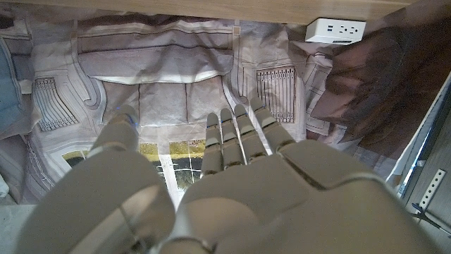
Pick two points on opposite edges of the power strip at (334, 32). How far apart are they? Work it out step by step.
Real size ≈ 6.7 cm
Edge pixels: (334, 43), (336, 19)
Apparent size = √((336 - 334)² + (43 - 19)²) = 24 px
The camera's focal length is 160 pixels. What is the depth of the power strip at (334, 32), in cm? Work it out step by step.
Depth = focal length × real size / apparent size = 160 × 6.7 / 24 = 44.7 cm
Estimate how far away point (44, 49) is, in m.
0.564
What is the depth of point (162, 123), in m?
0.591
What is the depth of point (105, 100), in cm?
63.5
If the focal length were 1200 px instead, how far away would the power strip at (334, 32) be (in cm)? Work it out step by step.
Depth = focal length × real size / apparent size = 1200 × 6.7 / 24 = 335.0 cm
